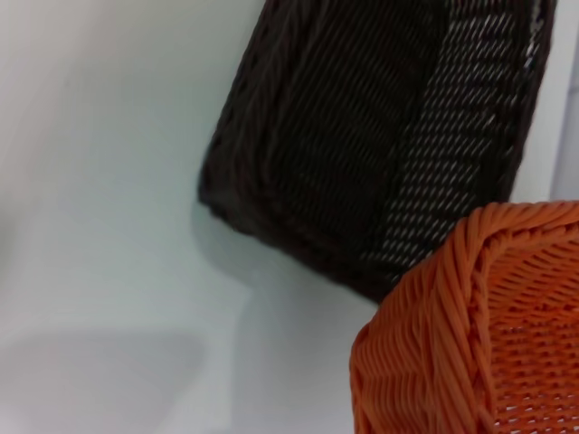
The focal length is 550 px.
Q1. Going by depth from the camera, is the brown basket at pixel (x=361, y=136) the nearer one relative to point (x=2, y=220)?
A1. no

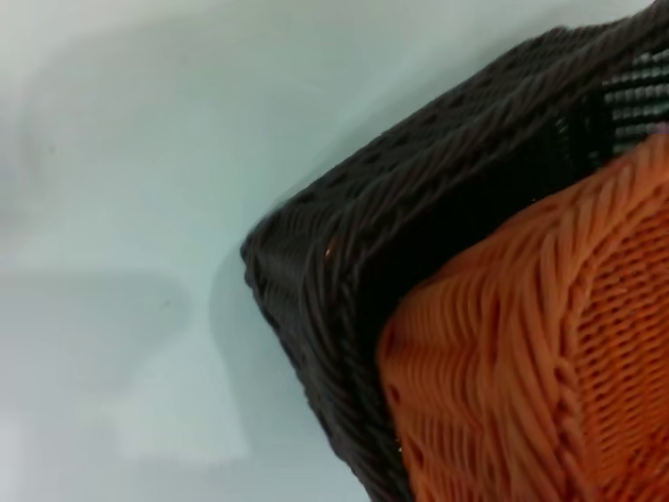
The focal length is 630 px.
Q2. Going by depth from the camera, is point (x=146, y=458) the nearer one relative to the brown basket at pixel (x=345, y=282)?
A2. no

